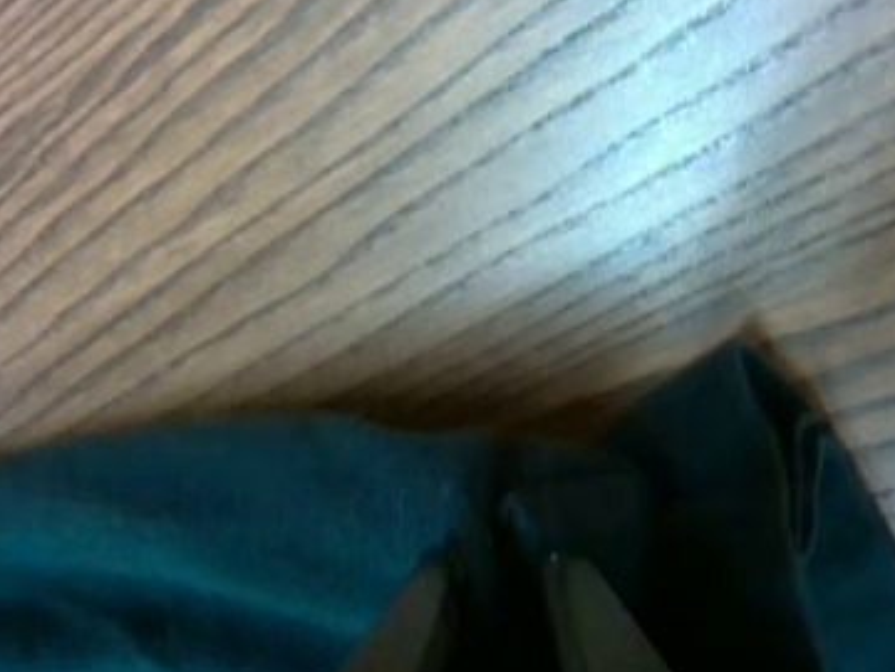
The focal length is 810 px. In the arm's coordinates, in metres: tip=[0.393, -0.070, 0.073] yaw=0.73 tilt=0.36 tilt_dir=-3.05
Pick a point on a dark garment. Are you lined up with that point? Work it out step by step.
Dark garment: pixel (102, 588)
Going straight down, the gripper lands at: (615, 383)
Gap right in the image: about -0.141 m
Gap up in the image: about -0.074 m
Image right, in the arm's axes = (cos(yaw), sin(yaw)) = (cos(0.73), sin(0.73)) = (0.745, 0.667)
Image up, in the arm's axes = (-sin(yaw), cos(yaw)) = (-0.667, 0.745)
Move = gap right * image right + gap up * image up = -0.141 * (0.745, 0.667) + (-0.074) * (-0.667, 0.745) = (-0.056, -0.149) m
New position = tip + move = (0.393, -0.070) + (-0.056, -0.149) = (0.337, -0.219) m
Distance to move = sqrt((-0.056)^2 + (-0.149)^2) = 0.159 m
Lined up (within 0.02 m)? 0.159 >= 0.02, so no
